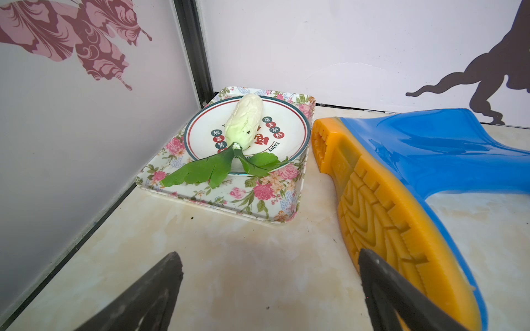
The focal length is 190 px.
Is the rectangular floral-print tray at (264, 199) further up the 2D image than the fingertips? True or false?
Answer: True.
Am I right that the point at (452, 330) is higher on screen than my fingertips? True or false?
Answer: False.
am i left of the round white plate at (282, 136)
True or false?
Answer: True.
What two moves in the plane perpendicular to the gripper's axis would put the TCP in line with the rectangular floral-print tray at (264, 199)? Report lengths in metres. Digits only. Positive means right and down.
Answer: [-0.003, 0.055]
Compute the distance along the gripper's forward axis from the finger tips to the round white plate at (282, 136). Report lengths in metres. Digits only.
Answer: 0.226
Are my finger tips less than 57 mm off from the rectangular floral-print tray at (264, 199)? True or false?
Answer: False.
